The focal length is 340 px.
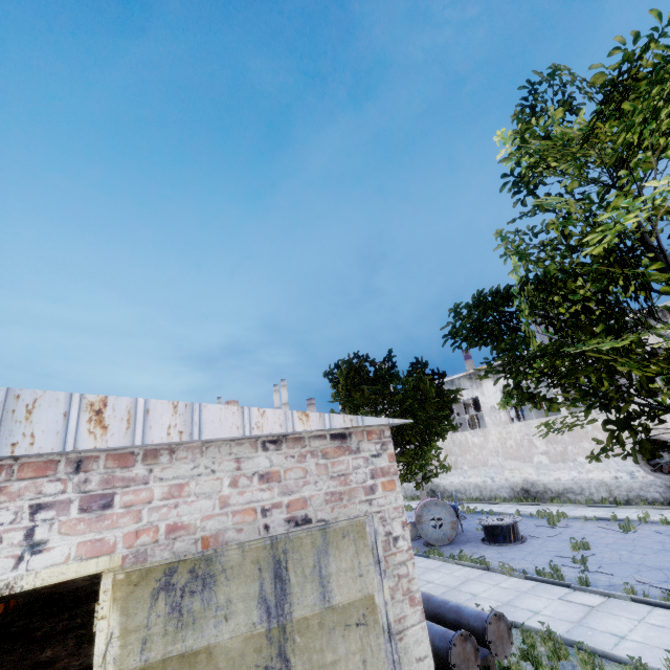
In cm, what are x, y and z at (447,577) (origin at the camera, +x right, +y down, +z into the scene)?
(419, 902, 1247)

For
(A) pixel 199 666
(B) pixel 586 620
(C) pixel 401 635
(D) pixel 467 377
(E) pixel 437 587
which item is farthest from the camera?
(D) pixel 467 377

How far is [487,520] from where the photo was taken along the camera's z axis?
1642 cm

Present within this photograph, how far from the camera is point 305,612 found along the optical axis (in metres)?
3.34

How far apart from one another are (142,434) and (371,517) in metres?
2.65

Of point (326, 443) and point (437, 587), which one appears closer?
point (326, 443)

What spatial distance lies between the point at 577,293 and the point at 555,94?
518 cm

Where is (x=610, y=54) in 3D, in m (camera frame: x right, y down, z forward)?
(4.98, -5.05, 6.04)

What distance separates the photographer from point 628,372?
15.3 ft

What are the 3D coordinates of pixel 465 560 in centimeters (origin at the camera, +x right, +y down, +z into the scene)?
(530, 917, 1362)

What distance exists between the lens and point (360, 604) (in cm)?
354

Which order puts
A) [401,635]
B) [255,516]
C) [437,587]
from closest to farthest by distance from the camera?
[255,516], [401,635], [437,587]

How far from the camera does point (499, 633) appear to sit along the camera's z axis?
21.5ft

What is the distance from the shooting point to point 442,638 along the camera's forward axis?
630 cm

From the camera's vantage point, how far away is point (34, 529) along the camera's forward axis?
112 inches

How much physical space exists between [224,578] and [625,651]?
30.7 feet

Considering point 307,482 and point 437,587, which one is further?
point 437,587

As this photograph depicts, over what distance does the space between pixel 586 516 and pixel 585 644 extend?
511 inches

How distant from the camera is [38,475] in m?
2.99

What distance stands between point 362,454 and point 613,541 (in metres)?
15.7

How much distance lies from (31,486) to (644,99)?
286 inches

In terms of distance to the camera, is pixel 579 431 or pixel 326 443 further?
pixel 579 431

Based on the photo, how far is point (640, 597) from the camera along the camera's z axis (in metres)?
8.92
